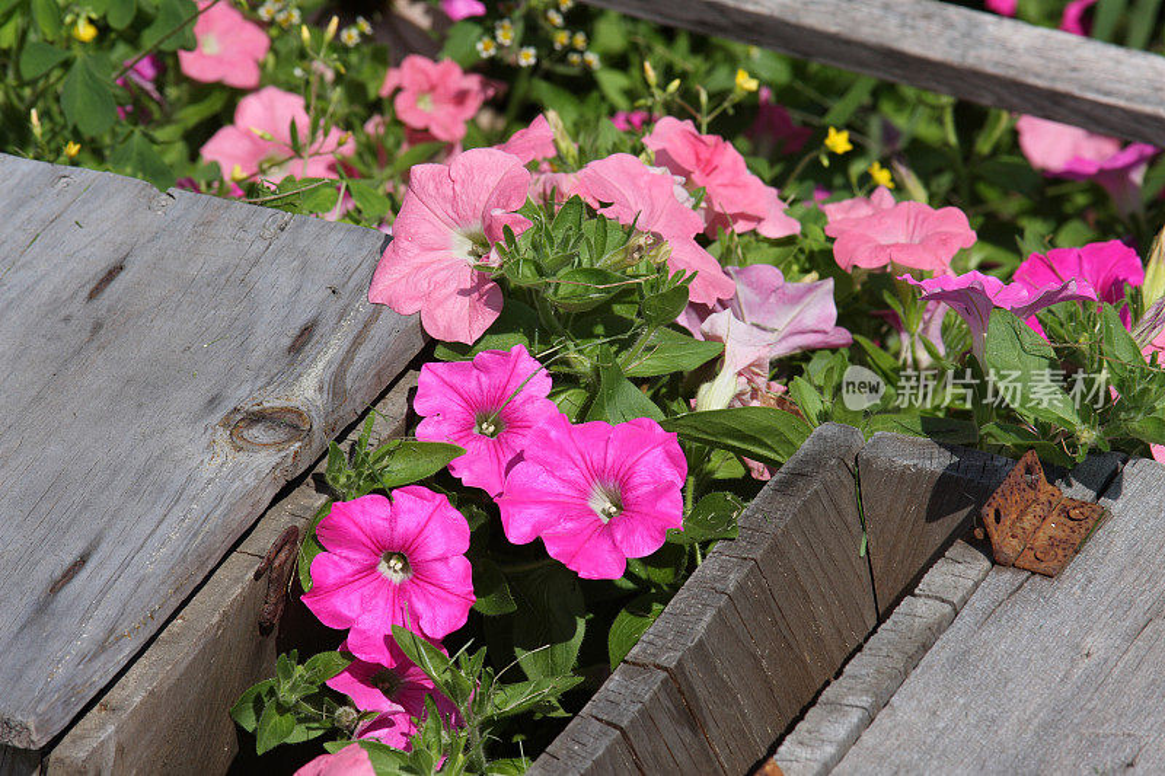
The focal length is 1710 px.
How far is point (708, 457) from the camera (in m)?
0.653
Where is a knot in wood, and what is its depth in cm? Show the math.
Position in the image: (270, 428)
Edges: (230, 434), (310, 422)
Size in the image = √((310 - 230)² + (434 - 422)²) = 81 px
True size ≈ 2.8 cm
Depth = focal length · true size / size in the image = 1710 · 2.8 / 81 = 59.1 cm
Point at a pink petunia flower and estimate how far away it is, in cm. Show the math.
Position in the image: (452, 242)
Edges: (423, 323), (488, 149)
Size in the image = √((488 - 423)² + (323 - 149)²) = 186 px
True size ≈ 6.9 cm
Depth = focal length · true size / size in the image = 1710 · 6.9 / 186 = 63.4 cm
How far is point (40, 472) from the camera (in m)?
0.579
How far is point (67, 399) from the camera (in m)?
0.605
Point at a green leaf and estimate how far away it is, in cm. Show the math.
Position in the image: (744, 431)
Edges: (660, 422), (807, 437)
Size in the image = √((807 - 660)² + (437 - 422)²) = 148 px
True size ≈ 5.4 cm
Depth = focal length · true size / size in the image = 1710 · 5.4 / 148 = 62.4 cm
